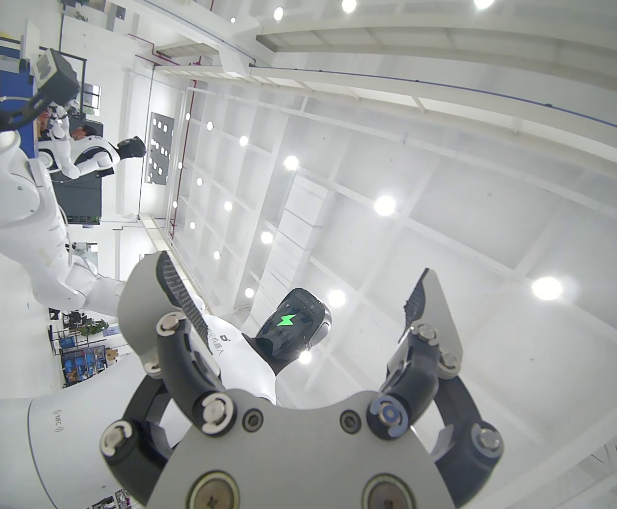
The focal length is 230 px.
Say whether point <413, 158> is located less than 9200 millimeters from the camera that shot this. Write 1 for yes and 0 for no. 1
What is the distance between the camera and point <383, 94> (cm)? 539.7
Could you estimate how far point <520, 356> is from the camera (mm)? 5762
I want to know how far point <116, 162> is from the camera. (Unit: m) 2.039
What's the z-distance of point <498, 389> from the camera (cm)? 605.9
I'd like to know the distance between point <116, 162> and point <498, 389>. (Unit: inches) 371.5
